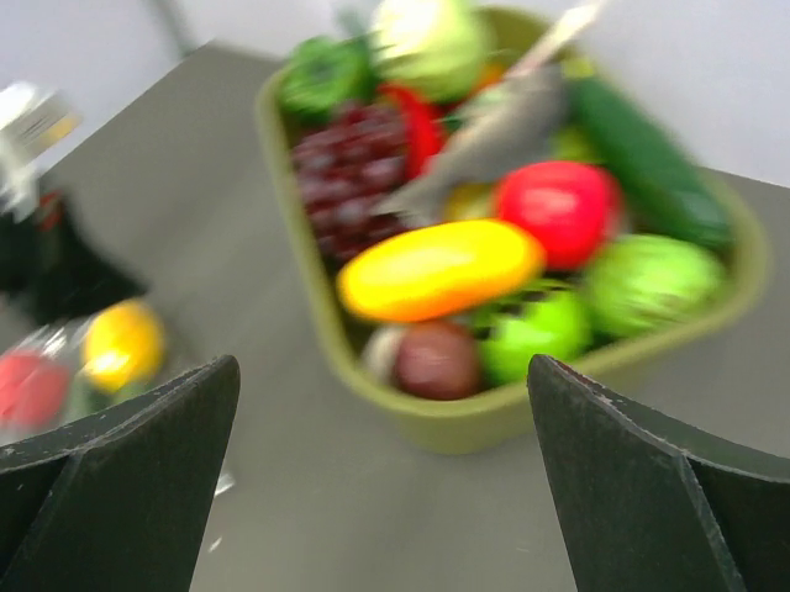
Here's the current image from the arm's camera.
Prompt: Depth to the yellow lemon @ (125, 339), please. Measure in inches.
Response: around 17.3 in

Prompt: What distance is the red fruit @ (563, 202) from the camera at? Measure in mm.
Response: around 299 mm

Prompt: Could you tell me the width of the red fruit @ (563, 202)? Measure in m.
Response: around 0.069 m

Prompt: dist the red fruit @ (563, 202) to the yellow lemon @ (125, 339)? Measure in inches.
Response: around 15.4 in

